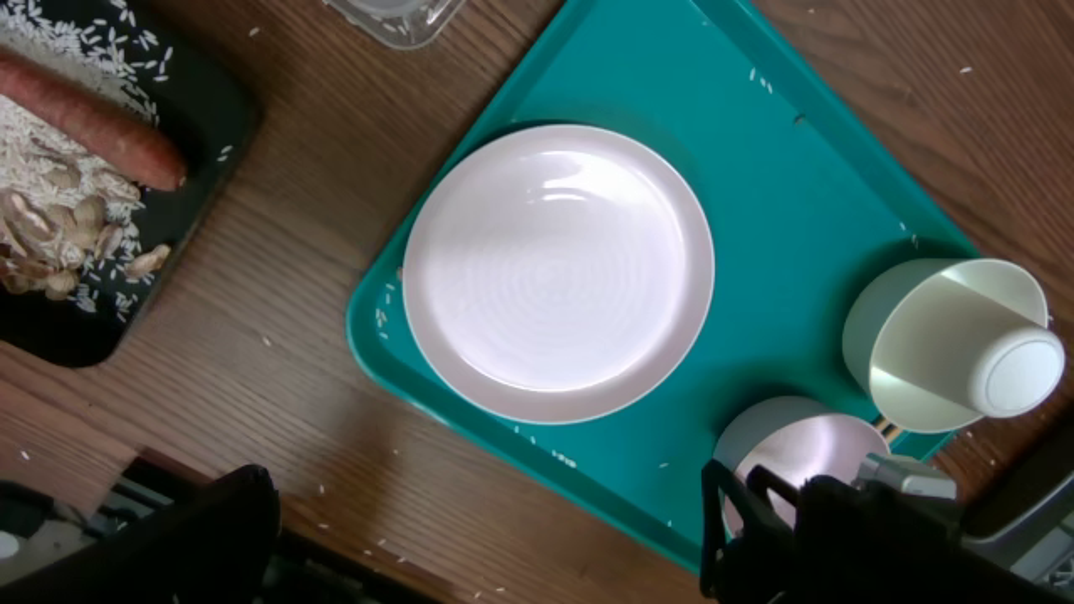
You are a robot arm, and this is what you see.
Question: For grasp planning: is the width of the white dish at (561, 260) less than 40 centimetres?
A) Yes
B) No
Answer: A

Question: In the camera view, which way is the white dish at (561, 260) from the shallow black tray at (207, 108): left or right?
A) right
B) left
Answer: A

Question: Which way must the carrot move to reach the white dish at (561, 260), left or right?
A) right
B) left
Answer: A

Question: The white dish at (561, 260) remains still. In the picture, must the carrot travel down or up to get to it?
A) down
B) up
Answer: A

